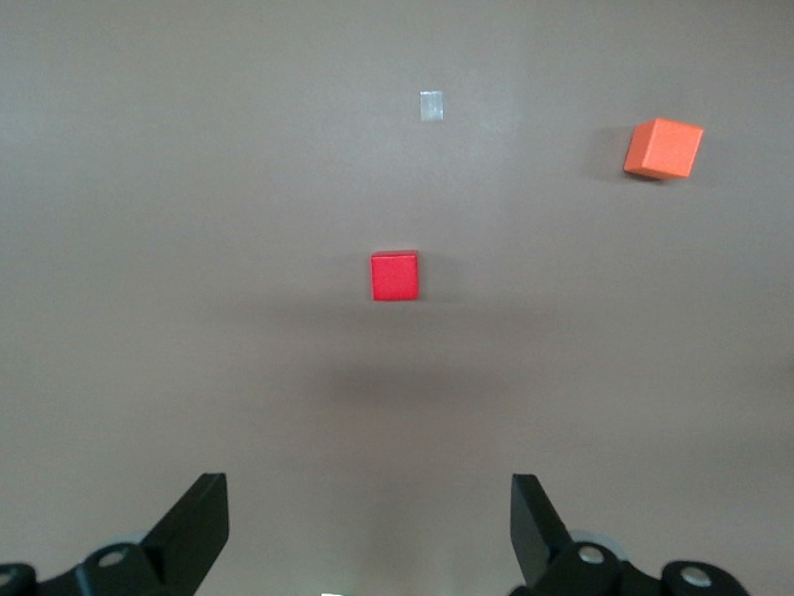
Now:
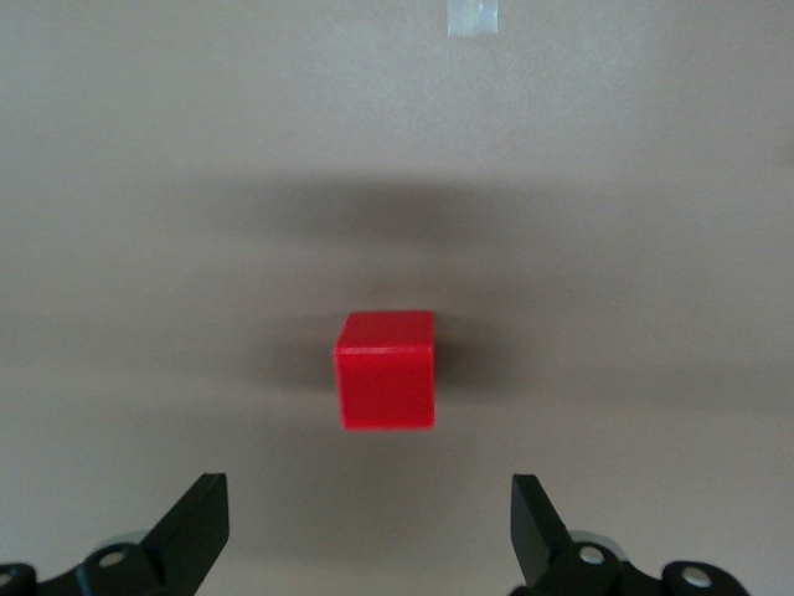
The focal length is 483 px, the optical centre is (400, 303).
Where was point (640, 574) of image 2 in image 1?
on the gripper
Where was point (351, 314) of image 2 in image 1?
[376, 254]
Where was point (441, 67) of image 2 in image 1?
[418, 134]
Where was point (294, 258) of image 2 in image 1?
[349, 225]
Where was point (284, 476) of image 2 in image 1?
[337, 352]
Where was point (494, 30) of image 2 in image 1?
[441, 118]
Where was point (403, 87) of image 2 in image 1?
[402, 143]
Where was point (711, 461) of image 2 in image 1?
[573, 337]
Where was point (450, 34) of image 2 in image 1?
[422, 120]
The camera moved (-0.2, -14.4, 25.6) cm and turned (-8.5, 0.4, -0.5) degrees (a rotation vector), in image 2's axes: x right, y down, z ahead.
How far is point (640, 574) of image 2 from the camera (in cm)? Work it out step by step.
Match in image 1: it moves with the camera, so can't triangulate
Depth by eye ≈ 10.6 cm
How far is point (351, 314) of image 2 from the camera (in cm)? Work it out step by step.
Match in image 1: (376, 254)
Lens distortion: small
Without the rotation = (376, 254) rotated by (8.5, -0.4, 0.5) degrees = (373, 180)
Shift in y = 180 - 314 = -134 px
Pixels from centre = 180 - 303 = -123 px
Depth = (focal length * move down - pixels from centre * move ahead) / shift = (483 * (-14.4) - (-123) * 25.6) / (-134) = (-6955.2 - (-3148.8)) / (-134) = -3806.4 / (-134) = 28.4 cm
